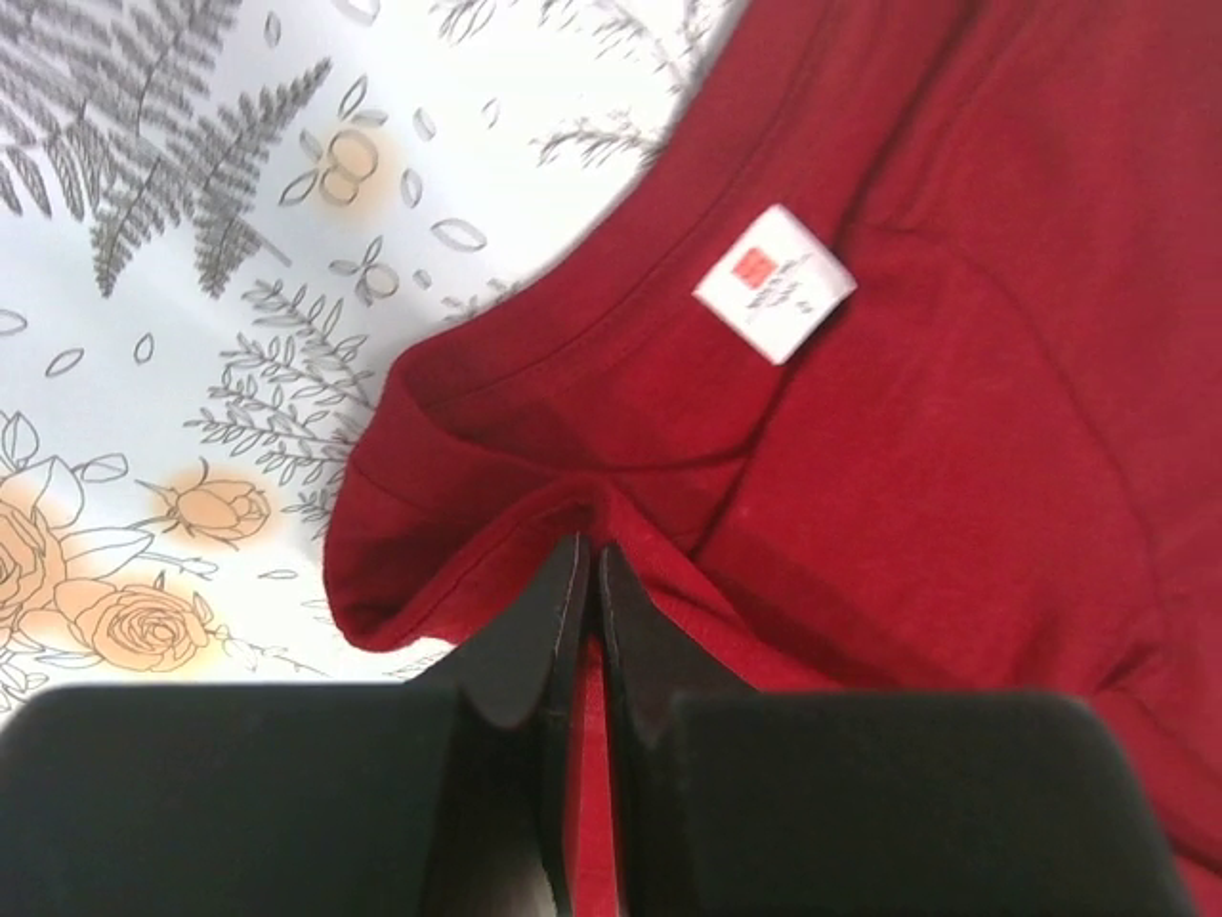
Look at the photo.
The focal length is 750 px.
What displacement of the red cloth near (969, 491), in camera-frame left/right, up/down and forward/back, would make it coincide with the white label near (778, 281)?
Left: 2.6 inches / up: 2.0 inches / back: 1.8 inches

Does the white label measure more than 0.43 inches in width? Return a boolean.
True

